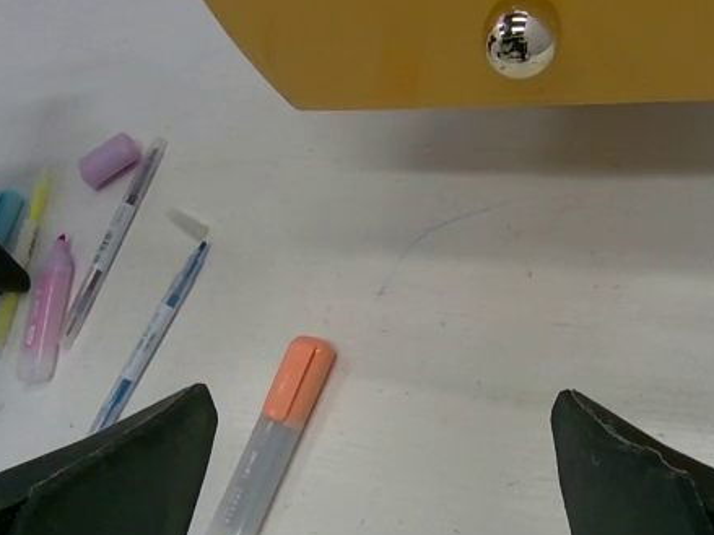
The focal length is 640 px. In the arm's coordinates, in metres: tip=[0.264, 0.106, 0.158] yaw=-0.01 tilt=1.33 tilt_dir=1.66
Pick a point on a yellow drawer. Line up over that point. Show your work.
Yellow drawer: at (355, 21)
Going straight down, the gripper lands at: (516, 502)
Gap right in the image: about -0.012 m
Gap up in the image: about 0.130 m
Image right, in the arm's axes = (cos(yaw), sin(yaw)) = (cos(-0.01), sin(-0.01)) = (1.000, -0.010)
Image up, in the arm's axes = (-sin(yaw), cos(yaw)) = (0.010, 1.000)
Move = gap right * image right + gap up * image up = -0.012 * (1.000, -0.010) + 0.130 * (0.010, 1.000) = (-0.011, 0.130) m
Target = tip + move = (0.264, 0.106) + (-0.011, 0.130) = (0.253, 0.236) m
Length of the move = sqrt((-0.011)^2 + 0.130^2) = 0.130 m
Lined up before the move (within 0.02 m)? 0.130 >= 0.02, so no
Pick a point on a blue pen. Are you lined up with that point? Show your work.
Blue pen: at (182, 283)
Going straight down, the gripper lands at: (516, 502)
Gap right in the image: about -0.192 m
Gap up in the image: about 0.137 m
Image right, in the arm's axes = (cos(yaw), sin(yaw)) = (cos(-0.01), sin(-0.01)) = (1.000, -0.010)
Image up, in the arm's axes = (-sin(yaw), cos(yaw)) = (0.010, 1.000)
Move = gap right * image right + gap up * image up = -0.192 * (1.000, -0.010) + 0.137 * (0.010, 1.000) = (-0.191, 0.139) m
Target = tip + move = (0.264, 0.106) + (-0.191, 0.139) = (0.073, 0.245) m
Length of the move = sqrt((-0.191)^2 + 0.139^2) = 0.236 m
Lined up (within 0.02 m)? 0.236 >= 0.02, so no
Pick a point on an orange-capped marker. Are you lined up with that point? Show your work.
Orange-capped marker: at (308, 360)
Going straight down, the gripper lands at: (516, 502)
Gap right in the image: about -0.096 m
Gap up in the image: about 0.070 m
Image right, in the arm's axes = (cos(yaw), sin(yaw)) = (cos(-0.01), sin(-0.01)) = (1.000, -0.010)
Image up, in the arm's axes = (-sin(yaw), cos(yaw)) = (0.010, 1.000)
Move = gap right * image right + gap up * image up = -0.096 * (1.000, -0.010) + 0.070 * (0.010, 1.000) = (-0.095, 0.071) m
Target = tip + move = (0.264, 0.106) + (-0.095, 0.071) = (0.169, 0.177) m
Length of the move = sqrt((-0.095)^2 + 0.071^2) = 0.119 m
Lined up (within 0.02 m)? 0.119 >= 0.02, so no
